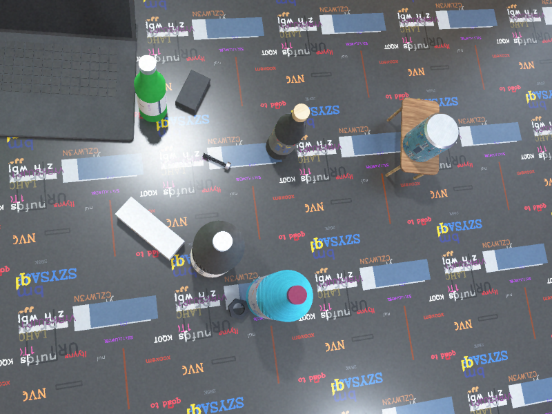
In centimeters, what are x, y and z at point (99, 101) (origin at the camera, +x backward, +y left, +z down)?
(-114.2, 37.5, -22.4)

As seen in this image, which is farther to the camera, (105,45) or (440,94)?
(440,94)

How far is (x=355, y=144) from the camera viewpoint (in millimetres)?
1242

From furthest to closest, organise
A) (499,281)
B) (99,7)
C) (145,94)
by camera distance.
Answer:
1. (499,281)
2. (99,7)
3. (145,94)

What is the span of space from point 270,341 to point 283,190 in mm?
327

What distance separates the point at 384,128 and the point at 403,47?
21.6 centimetres

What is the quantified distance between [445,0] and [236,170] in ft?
2.293

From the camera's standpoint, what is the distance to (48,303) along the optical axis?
1.066 meters

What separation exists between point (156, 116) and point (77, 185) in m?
0.219

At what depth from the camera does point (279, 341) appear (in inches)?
44.61

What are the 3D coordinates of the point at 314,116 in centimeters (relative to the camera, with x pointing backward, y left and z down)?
(-123.6, -9.0, -20.7)

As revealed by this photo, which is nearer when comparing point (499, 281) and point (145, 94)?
point (145, 94)

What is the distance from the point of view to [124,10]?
1.108 meters

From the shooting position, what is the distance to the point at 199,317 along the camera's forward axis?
1.113 metres

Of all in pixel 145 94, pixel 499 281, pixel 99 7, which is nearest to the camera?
pixel 145 94

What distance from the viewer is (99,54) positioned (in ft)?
3.804

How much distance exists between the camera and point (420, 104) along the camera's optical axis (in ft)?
3.843

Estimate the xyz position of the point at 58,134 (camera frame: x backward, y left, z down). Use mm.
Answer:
(-1115, 452, -151)

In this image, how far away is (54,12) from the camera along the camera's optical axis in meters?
1.098

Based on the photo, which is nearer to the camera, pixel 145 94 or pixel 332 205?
pixel 145 94

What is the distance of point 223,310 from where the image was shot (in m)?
1.124

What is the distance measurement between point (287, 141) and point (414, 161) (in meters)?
0.284

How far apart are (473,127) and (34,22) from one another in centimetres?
101.8
